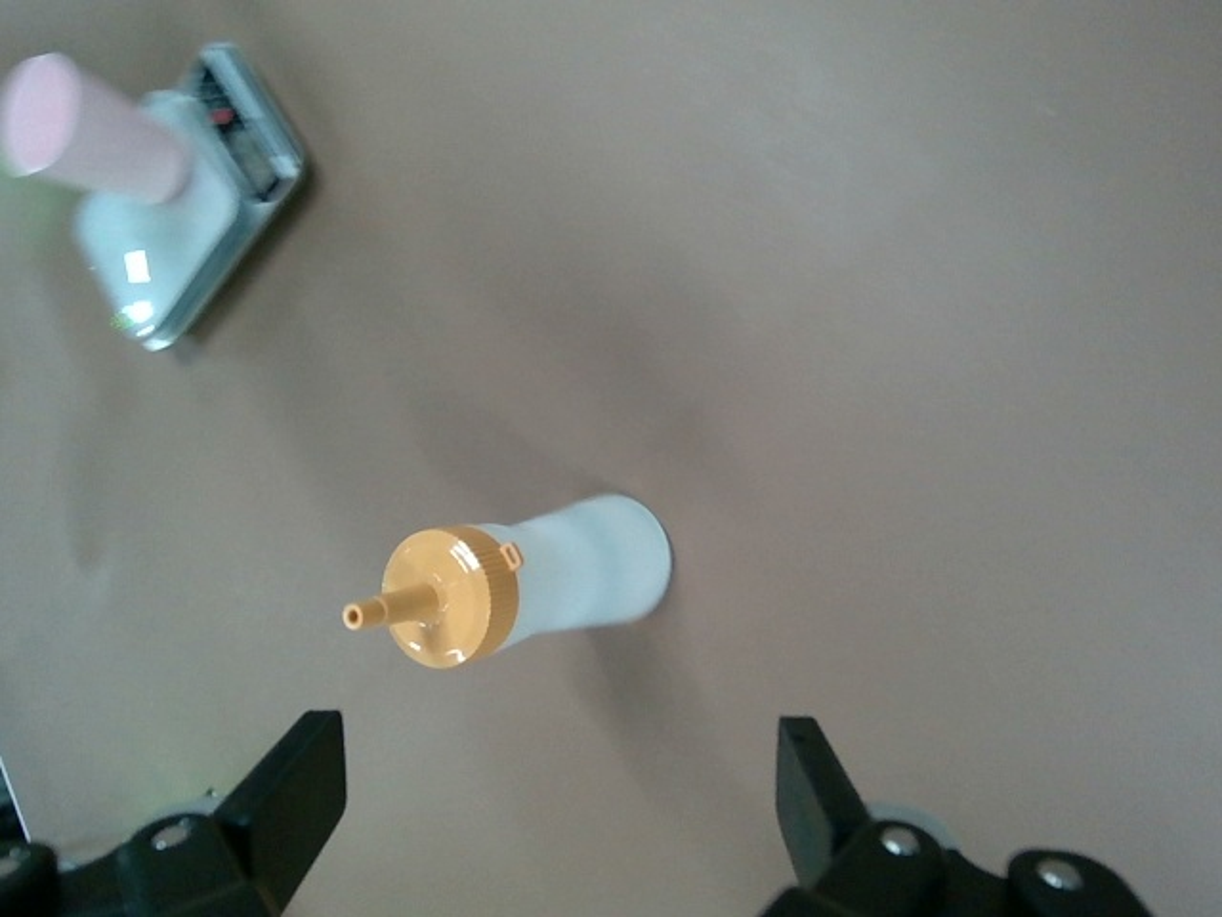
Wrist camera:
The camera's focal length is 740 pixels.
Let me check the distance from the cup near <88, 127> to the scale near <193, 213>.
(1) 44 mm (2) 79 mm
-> 2
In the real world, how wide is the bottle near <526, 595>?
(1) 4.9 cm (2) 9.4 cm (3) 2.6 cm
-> 1
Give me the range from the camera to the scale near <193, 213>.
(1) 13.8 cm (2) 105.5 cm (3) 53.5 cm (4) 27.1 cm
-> 3
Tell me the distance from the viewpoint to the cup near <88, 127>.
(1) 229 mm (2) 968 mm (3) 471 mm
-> 3
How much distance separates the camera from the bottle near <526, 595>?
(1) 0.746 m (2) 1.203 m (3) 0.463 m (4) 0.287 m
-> 4
